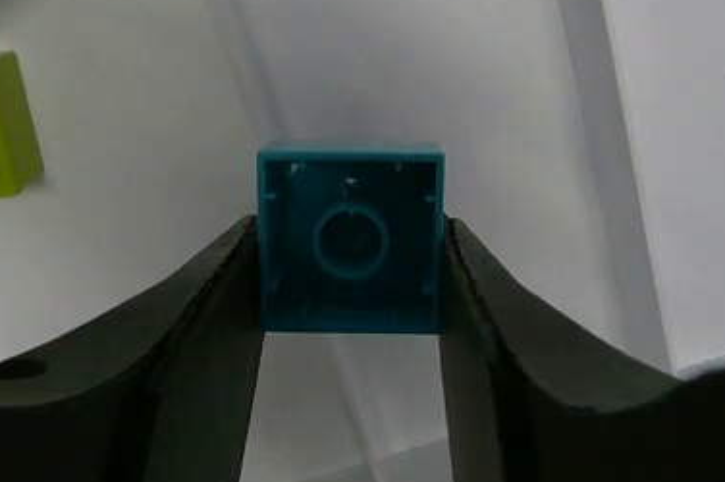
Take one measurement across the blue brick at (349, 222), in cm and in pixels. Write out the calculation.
True size ≈ 3.4 cm
Endpoints: (349, 147), (349, 330)
Apparent size = 330 − 147 = 183 px
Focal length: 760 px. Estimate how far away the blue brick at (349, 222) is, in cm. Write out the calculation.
Depth = focal length × true size ÷ apparent size = 760 × 3.4 ÷ 183 = 14.1 cm
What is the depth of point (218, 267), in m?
0.11
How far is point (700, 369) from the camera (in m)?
0.23
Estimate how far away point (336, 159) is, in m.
0.14
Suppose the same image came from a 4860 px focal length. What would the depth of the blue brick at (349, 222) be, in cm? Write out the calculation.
Depth = focal length × true size ÷ apparent size = 4860 × 3.4 ÷ 183 = 90.3 cm
